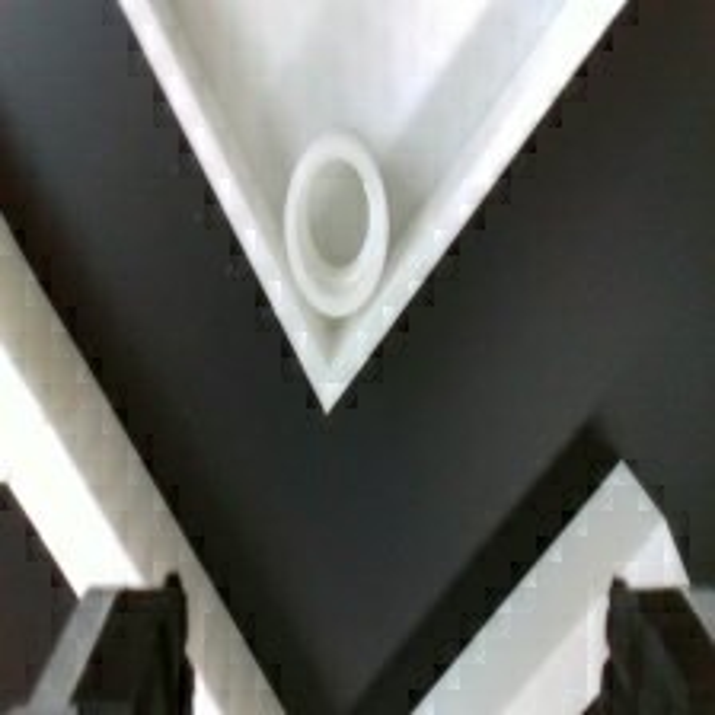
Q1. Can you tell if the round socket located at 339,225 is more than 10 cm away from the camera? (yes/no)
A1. yes

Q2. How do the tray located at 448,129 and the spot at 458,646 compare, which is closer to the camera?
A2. the tray located at 448,129

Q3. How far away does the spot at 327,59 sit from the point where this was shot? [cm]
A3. 17.5 cm

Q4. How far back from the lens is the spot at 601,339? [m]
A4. 0.199 m

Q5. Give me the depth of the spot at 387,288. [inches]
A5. 6.6 in

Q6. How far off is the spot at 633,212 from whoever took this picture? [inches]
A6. 7.5 in

